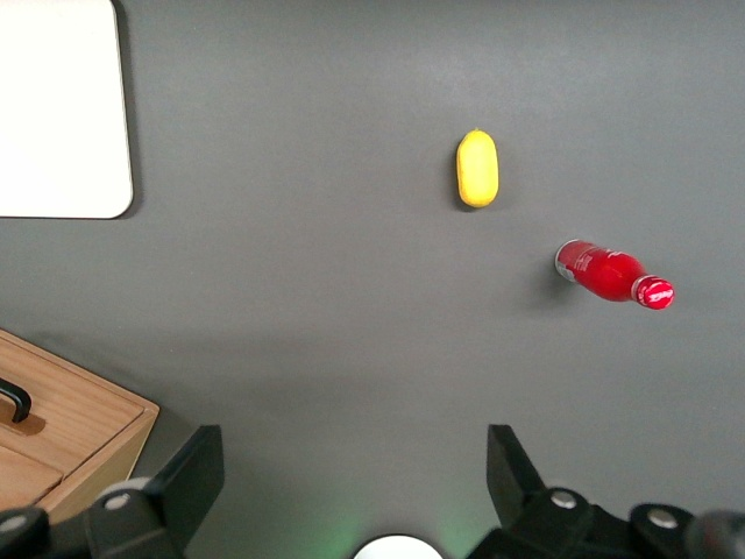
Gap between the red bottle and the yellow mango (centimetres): 11.3 cm
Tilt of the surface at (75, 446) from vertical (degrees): 2 deg
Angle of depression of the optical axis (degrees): 79 deg
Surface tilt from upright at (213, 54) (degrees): 90 deg
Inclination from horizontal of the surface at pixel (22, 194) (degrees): 1 deg
